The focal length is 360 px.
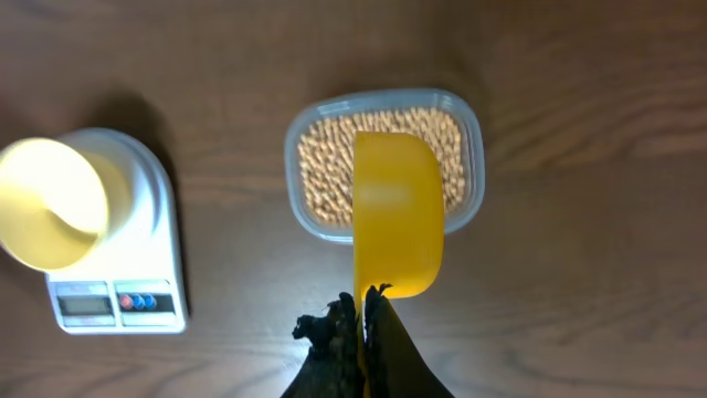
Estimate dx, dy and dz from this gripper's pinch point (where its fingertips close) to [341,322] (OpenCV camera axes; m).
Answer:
(-0.002, -0.006, -0.012)

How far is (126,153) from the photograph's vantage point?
0.35 m

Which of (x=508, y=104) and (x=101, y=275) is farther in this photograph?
(x=101, y=275)

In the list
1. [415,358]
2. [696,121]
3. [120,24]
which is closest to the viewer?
[415,358]

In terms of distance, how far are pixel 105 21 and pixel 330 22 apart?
24.8 cm

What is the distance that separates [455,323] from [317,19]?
0.34 metres

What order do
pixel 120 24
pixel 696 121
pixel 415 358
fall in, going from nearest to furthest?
pixel 415 358 → pixel 696 121 → pixel 120 24

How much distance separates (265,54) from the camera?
0.37m

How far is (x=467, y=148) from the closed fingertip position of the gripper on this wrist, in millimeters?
233

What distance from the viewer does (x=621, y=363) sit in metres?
0.35

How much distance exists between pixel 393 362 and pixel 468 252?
12.54 inches

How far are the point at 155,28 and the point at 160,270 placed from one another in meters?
0.26

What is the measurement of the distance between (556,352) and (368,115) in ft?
0.99

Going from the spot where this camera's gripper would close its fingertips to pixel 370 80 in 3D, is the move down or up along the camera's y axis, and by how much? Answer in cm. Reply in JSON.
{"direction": "up", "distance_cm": 15.2}

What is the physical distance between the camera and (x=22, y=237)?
337mm

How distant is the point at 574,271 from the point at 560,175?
0.10m

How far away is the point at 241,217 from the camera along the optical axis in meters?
0.39

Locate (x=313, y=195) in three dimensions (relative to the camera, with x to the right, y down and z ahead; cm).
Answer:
(-3.2, -0.2, 31.0)

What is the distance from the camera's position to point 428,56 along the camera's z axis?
351mm

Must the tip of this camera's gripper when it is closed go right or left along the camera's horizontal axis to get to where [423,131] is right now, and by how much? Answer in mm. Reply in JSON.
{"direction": "right", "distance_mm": 64}

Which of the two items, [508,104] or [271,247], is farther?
[271,247]

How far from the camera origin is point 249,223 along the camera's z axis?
15.14 inches

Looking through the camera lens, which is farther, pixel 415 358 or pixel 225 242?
pixel 225 242

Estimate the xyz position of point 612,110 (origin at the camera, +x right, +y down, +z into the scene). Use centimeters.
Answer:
(24.8, -8.2, 33.6)

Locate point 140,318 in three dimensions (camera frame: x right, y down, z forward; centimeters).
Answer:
(-23.0, 13.4, 39.1)

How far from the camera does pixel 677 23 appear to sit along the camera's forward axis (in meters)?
0.33

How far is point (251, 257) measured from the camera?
387 mm
